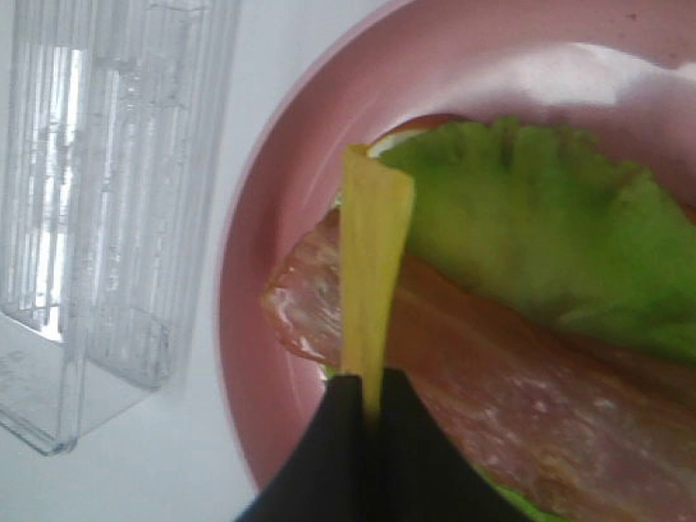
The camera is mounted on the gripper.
- i need the depth for point 204,259
I need it in inches. A rough figure will do. Leave out the unit.
= 10
- How far from point 7,188 is point 218,100 (inches)? A rough figure will do. Leave out the unit.
= 6
- Point 218,100 and point 325,459: which one is nearer to the camera?
= point 325,459
- Depth to point 7,188, please. I need it in inches. A rough figure will do. Leave out the unit.
= 13
- From the camera's point of view, which is nearer: point 209,45 or point 553,360?
= point 553,360
- the depth at point 233,14 (inches)? A rough figure will do. Leave out the unit.
= 9
- Report the point-to-point distance between point 233,14 and point 204,259. I need it in inches. A rough figure will do. Leave out the unit.
= 4
- Please give distance of point 209,45 from point 325,459. I need it in inches. A rough figure will do. Leave out the unit.
= 8
